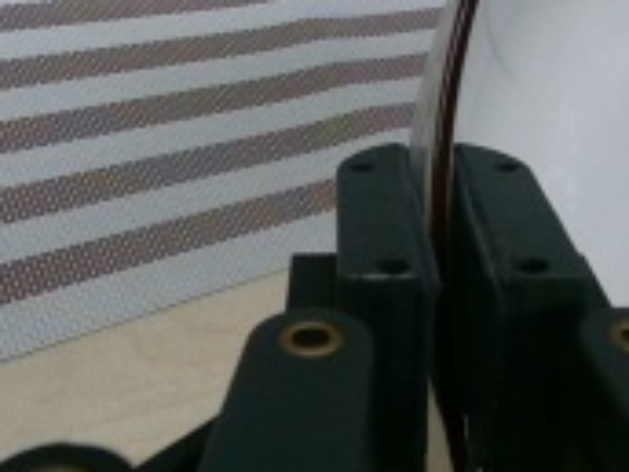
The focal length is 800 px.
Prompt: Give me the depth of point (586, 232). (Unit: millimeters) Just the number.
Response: 164

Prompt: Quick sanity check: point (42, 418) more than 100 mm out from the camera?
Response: Yes

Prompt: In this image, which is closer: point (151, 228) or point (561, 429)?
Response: point (561, 429)

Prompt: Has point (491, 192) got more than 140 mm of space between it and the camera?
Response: No

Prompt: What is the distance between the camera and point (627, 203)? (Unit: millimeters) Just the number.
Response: 168

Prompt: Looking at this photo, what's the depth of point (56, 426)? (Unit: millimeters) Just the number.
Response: 203

